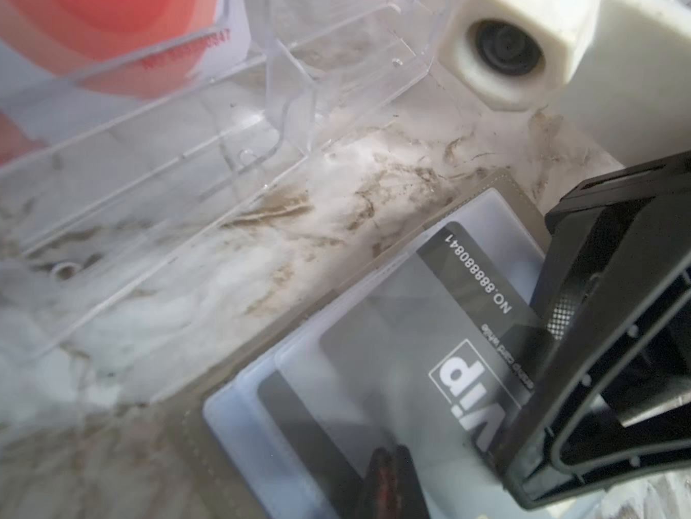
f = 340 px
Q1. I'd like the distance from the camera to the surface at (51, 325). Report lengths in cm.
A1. Roughly 9.4 cm.

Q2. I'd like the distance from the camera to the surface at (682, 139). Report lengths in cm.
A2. Roughly 9.3 cm.

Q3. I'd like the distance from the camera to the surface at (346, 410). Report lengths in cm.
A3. Roughly 8.9 cm.

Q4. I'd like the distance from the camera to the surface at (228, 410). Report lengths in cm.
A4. Roughly 9.3 cm.

